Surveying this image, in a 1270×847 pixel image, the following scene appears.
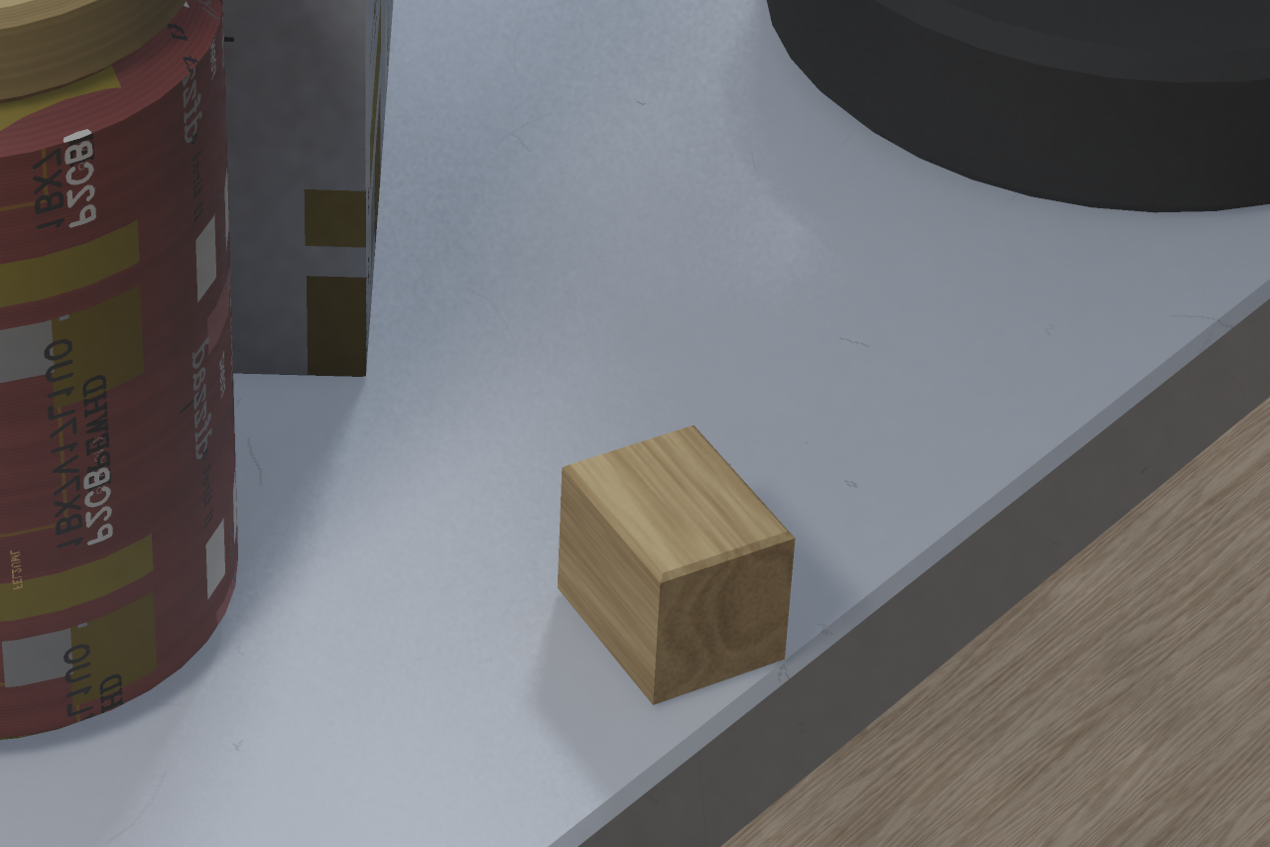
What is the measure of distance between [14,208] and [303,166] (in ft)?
0.38

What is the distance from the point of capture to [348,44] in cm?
63.5

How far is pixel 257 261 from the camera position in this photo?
66.2 cm

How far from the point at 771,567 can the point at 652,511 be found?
20 mm

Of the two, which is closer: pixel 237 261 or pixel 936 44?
pixel 237 261

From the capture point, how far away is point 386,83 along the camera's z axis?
74.3 cm

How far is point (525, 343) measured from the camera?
68.8 cm

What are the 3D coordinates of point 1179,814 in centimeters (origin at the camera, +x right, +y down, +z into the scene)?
(26.4, 19.0, 193.0)

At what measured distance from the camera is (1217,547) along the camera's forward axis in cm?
209.0

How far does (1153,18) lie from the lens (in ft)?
2.34

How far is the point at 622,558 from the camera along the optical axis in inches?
23.98

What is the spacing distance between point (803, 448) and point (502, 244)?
76mm

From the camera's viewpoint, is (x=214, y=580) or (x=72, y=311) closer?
(x=72, y=311)

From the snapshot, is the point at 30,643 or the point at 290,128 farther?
the point at 290,128

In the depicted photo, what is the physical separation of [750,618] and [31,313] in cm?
12.9

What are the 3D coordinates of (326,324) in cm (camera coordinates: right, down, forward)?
(-5.2, -1.7, 67.0)

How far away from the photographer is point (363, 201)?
655mm
